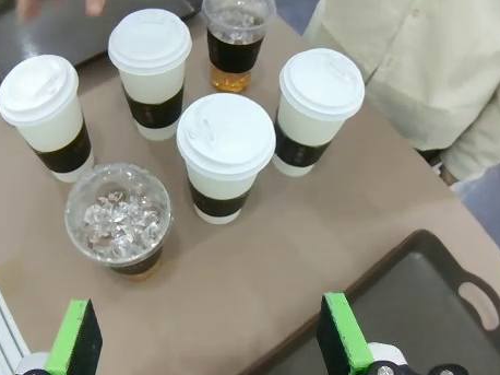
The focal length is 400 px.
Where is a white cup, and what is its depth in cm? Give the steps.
Position in the image: (225, 136)
Opposite edges: (177, 131), (255, 176)
Size in pixels = √((255 − 177)² + (176 − 131)²) = 90 px
Physical size ≈ 8.1 cm
Depth = focal length × physical size ÷ size in pixels = 400 × 8.1 ÷ 90 = 36.0 cm
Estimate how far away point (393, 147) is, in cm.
57.1
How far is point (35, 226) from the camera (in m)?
0.450
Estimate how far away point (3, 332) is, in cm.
50.5
